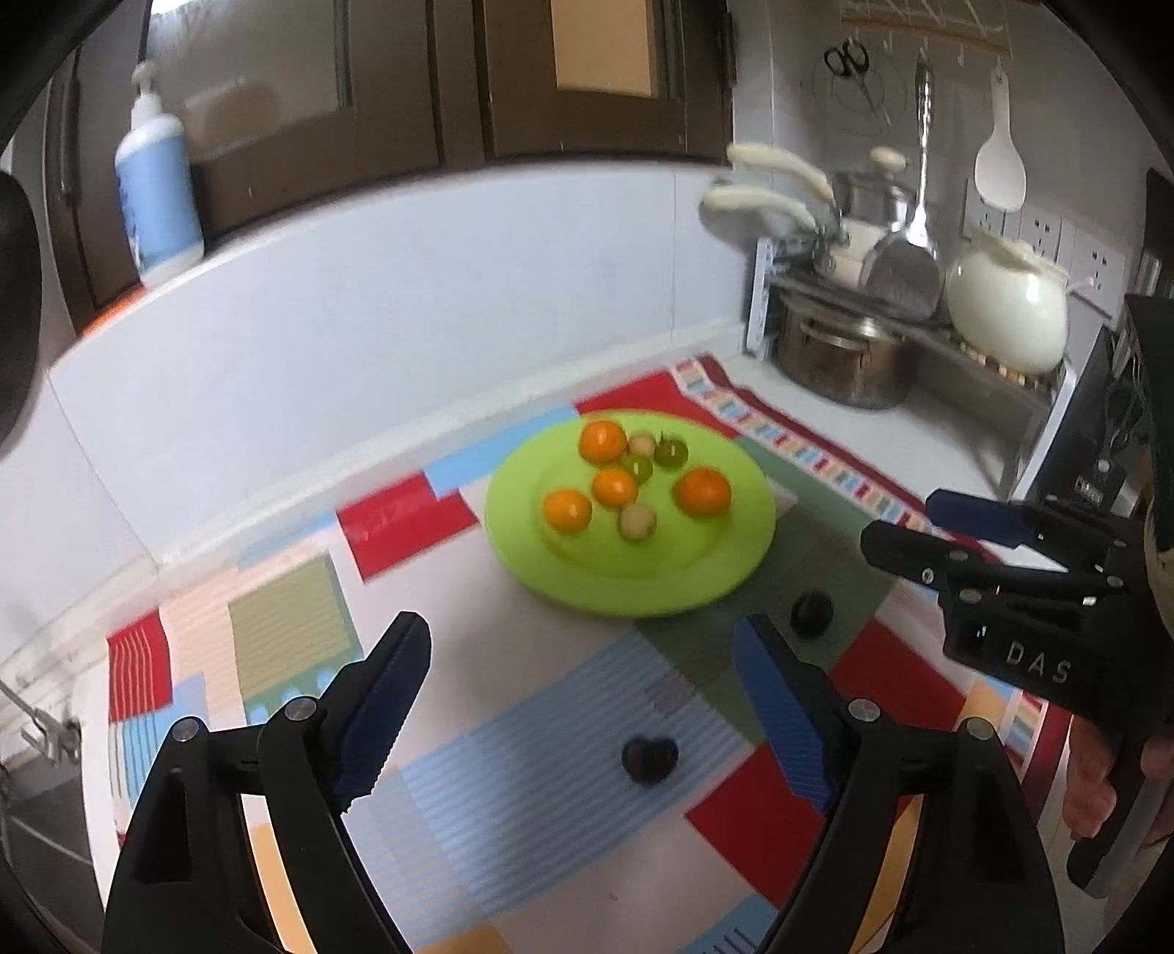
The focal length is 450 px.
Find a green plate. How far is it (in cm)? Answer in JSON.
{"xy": [690, 561], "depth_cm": 29.6}
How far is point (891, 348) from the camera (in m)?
0.392
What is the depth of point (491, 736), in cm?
22.1
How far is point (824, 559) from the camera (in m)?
0.300
